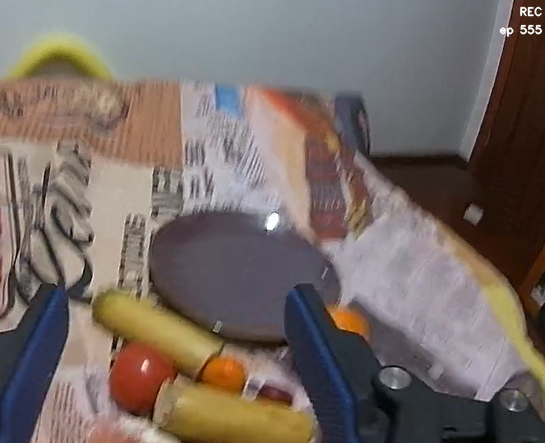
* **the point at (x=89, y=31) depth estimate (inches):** 48.1
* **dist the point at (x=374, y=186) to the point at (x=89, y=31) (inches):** 42.7
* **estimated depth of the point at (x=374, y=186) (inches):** 26.5
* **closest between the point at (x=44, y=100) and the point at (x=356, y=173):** point at (x=44, y=100)
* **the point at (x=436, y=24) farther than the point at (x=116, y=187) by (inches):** 50.4
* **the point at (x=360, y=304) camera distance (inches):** 17.4
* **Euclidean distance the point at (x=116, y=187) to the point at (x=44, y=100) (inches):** 8.3
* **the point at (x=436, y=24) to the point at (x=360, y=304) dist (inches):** 71.5
